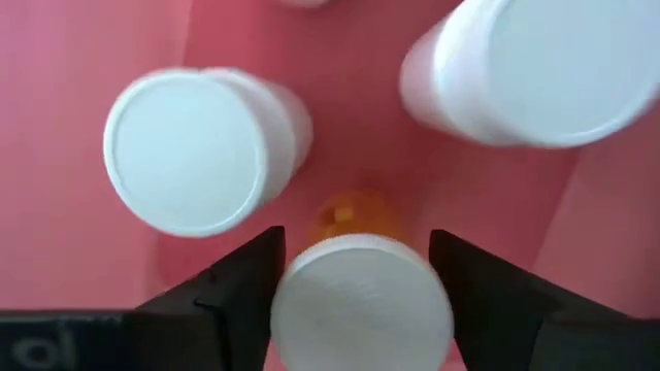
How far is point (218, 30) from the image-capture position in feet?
0.439

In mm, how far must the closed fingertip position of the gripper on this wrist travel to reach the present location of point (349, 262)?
33

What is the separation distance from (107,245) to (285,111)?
12.3 centimetres

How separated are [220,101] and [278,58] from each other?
0.249ft

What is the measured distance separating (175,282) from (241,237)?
0.041 m

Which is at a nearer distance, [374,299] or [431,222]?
[374,299]

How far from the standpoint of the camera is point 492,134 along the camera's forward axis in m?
0.072

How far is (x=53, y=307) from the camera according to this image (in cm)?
16.5

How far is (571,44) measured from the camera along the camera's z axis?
0.062 meters

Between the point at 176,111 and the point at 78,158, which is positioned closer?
the point at 176,111

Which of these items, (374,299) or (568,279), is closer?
(374,299)

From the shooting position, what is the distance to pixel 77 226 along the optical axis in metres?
0.155

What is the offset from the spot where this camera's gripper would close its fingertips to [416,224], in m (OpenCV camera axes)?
(0.027, -0.003, 0.039)

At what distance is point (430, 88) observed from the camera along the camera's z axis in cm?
8.8

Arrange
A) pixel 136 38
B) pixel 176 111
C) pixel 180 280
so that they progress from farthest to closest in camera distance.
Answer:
pixel 180 280 → pixel 136 38 → pixel 176 111

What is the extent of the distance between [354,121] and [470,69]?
76mm

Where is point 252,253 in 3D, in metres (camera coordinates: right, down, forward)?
(-0.020, 0.016, 0.083)

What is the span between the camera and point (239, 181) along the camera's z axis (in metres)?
0.070

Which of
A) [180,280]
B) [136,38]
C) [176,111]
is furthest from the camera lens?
[180,280]

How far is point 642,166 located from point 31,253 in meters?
0.277

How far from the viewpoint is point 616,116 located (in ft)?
0.209

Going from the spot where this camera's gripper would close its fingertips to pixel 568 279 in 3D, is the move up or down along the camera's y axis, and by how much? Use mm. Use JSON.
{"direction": "down", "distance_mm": 22}

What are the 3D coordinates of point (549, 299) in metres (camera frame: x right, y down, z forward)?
(0.042, 0.021, 0.063)

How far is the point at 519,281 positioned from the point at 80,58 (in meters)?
0.177

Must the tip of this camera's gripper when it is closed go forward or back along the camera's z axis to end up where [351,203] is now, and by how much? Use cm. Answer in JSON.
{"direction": "forward", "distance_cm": 3.5}

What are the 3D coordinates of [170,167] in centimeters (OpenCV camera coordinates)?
(-3.4, -0.4, 7.0)

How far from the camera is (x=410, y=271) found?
77mm
